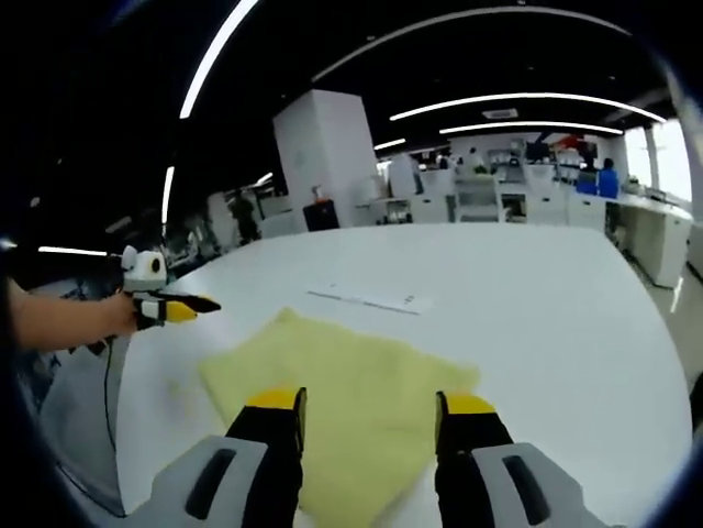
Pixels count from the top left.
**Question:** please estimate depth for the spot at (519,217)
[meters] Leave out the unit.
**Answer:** 1.79

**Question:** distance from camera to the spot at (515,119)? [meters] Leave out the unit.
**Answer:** 3.87

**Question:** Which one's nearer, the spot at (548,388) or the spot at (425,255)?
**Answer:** spot at (548,388)

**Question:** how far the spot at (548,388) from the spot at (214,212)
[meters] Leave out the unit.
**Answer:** 5.61

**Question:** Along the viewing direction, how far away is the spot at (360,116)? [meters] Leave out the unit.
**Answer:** 2.82

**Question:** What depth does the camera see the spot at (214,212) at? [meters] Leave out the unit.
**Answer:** 4.25

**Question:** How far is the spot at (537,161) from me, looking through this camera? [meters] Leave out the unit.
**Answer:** 3.96

